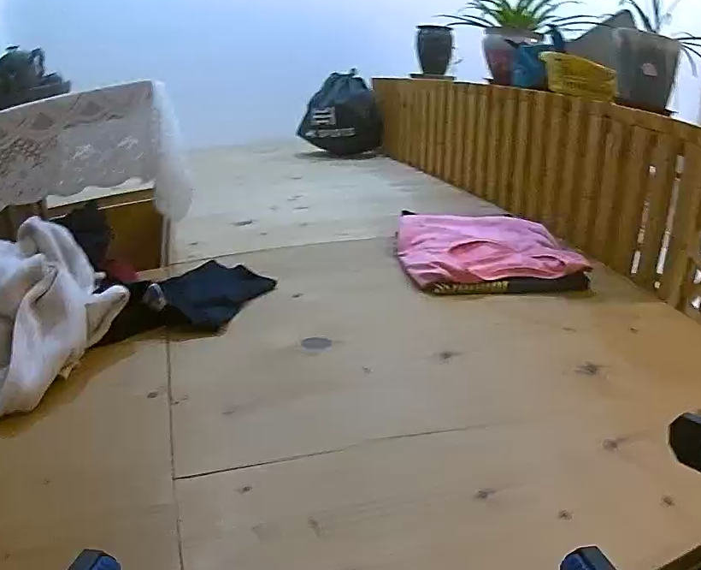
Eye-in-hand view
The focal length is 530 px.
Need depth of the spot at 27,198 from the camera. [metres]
0.68 m
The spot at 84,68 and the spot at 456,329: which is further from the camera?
The spot at 84,68
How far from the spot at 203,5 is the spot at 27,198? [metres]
1.50 m
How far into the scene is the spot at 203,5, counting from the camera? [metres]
1.82 m
